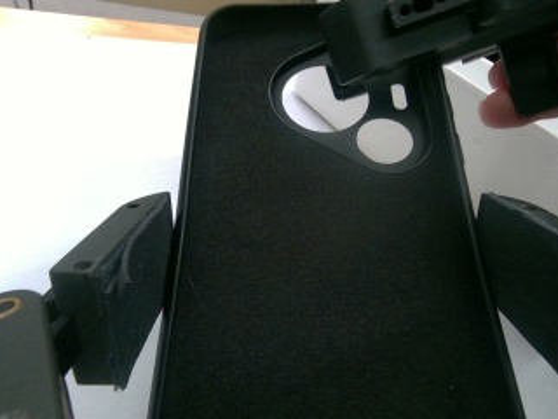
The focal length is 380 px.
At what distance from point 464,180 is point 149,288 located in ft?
0.252

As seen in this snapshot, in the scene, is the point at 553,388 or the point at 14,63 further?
the point at 14,63

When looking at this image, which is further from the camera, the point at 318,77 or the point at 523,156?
the point at 318,77

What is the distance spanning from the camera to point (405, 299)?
0.263 ft

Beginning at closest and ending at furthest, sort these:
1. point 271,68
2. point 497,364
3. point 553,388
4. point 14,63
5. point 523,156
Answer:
point 497,364 < point 271,68 < point 553,388 < point 523,156 < point 14,63

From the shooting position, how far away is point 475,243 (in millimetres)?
84

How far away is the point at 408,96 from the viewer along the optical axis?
0.106 m

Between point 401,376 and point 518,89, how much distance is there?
0.140m

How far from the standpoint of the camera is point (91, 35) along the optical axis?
0.331m

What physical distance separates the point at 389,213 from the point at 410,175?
0.039 ft

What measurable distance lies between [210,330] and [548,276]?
6.5 cm

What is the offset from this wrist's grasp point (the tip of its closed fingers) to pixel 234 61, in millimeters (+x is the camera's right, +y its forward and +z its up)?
(-25, 3, 52)

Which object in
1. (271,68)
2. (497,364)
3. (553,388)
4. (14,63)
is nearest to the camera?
(497,364)

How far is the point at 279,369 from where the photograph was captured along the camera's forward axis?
0.075 m

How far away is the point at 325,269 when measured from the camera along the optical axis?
85 millimetres

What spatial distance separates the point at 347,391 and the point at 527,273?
4.1cm

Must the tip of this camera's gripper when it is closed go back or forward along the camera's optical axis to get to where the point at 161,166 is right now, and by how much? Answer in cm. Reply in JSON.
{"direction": "forward", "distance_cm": 12.0}

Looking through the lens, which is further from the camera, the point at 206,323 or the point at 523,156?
the point at 523,156

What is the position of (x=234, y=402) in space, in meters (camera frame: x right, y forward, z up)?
(-0.009, 0.073, -0.037)

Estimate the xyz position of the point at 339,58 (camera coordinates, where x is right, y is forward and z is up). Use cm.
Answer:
(1.7, 10.9, 4.4)

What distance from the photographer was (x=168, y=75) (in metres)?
0.320

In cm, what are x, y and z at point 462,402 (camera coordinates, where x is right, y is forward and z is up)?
(3.5, 7.2, -3.7)

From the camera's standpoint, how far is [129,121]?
0.841 ft

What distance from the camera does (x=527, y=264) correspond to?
71 mm

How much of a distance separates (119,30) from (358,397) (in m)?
0.447

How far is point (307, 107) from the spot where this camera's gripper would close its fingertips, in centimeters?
26.6

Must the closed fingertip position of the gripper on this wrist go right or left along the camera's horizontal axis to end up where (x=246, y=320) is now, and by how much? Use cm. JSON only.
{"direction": "left", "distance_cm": 1.9}
